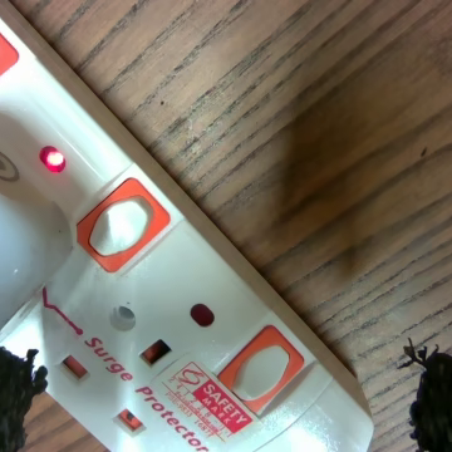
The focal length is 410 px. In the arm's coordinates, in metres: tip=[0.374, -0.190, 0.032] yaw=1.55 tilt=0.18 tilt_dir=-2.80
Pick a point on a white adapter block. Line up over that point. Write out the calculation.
White adapter block: at (193, 369)
Spot straight below the gripper: (230, 339)
Offset right in the picture ≈ -0.010 m
Offset up in the picture ≈ -0.009 m
Picture right, in the arm's axes = (cos(yaw), sin(yaw)) = (cos(1.55), sin(1.55)) = (0.021, 1.000)
Picture up, in the arm's axes = (-sin(yaw), cos(yaw)) = (-1.000, 0.021)
Move = offset right · picture right + offset up · picture up = -0.010 · (0.021, 1.000) + (-0.009) · (-1.000, 0.021) = (0.009, -0.010) m
Goal = tip + move = (0.374, -0.190) + (0.009, -0.010) = (0.383, -0.200) m
Length of the move = √(0.009² + (-0.010)²) = 0.013 m
Lined up before the move (within 0.02 m)? 0.013 < 0.02, so yes
